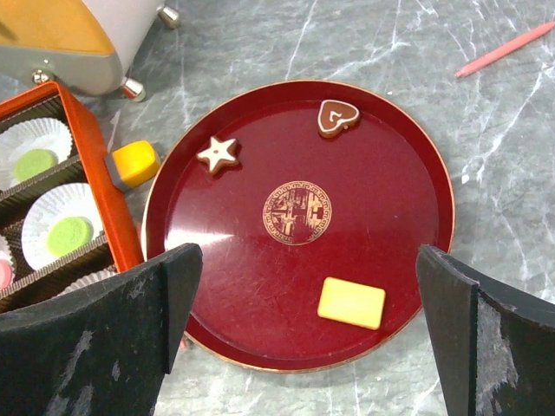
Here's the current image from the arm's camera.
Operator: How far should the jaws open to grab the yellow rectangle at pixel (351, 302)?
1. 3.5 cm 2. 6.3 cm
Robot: 1
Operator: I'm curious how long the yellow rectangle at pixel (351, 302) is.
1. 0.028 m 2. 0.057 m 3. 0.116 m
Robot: 2
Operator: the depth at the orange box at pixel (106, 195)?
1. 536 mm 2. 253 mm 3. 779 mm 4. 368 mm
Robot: 4
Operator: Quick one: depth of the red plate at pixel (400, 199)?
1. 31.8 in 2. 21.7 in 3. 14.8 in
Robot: 3
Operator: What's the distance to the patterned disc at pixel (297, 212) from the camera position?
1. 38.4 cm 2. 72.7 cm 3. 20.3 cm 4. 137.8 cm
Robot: 1
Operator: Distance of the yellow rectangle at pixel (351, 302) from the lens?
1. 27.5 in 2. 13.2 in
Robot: 2
